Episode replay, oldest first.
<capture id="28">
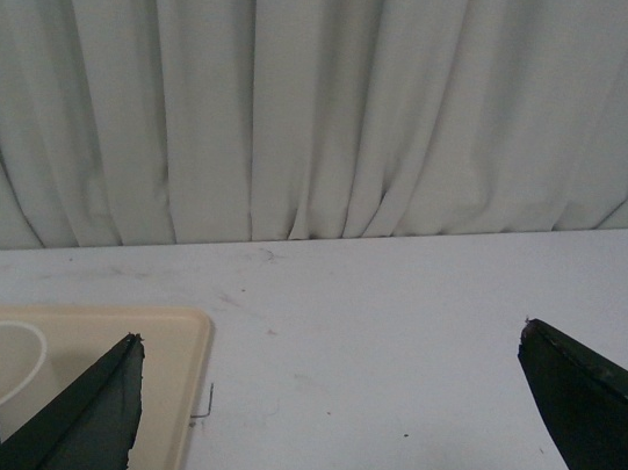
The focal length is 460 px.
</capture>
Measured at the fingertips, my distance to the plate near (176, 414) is 329 mm.
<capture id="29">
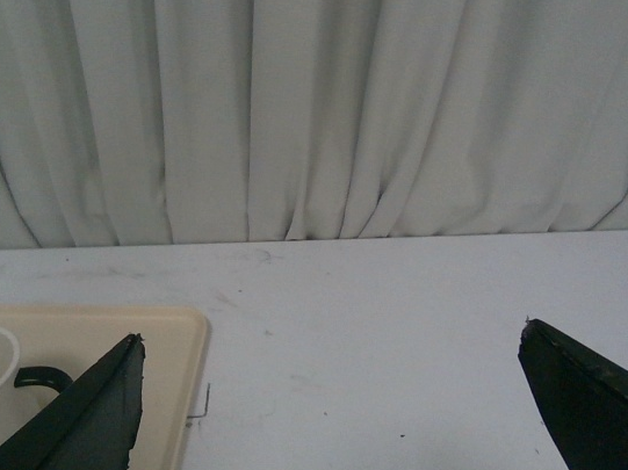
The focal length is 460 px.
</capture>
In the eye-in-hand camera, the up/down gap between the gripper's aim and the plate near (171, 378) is 256 mm down.
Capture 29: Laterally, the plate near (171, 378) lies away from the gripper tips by 104 mm left.
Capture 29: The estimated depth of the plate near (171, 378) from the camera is 421 mm.
